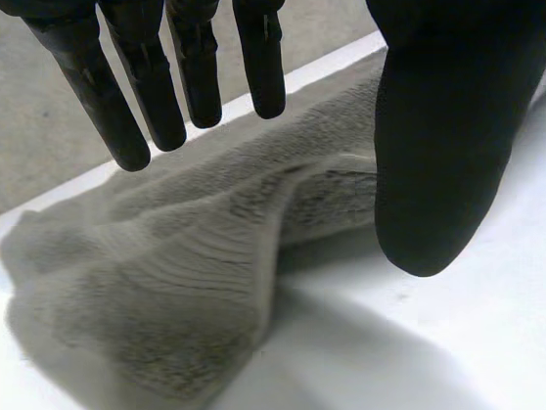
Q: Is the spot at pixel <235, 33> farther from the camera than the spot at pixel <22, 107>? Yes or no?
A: yes
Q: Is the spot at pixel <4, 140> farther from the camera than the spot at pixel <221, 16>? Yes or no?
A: no
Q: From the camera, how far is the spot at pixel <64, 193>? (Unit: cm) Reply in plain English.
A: Depth: 54.6 cm.
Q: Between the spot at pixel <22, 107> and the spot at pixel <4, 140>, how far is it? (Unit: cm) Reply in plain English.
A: It comes to 5.4 cm.
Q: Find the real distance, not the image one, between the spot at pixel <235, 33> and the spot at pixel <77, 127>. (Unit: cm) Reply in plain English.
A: About 31.3 cm apart.
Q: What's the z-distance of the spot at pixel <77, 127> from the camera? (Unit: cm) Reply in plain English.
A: Around 57.8 cm.
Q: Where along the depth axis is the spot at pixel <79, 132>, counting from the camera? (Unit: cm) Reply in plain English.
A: About 58.1 cm from the camera.
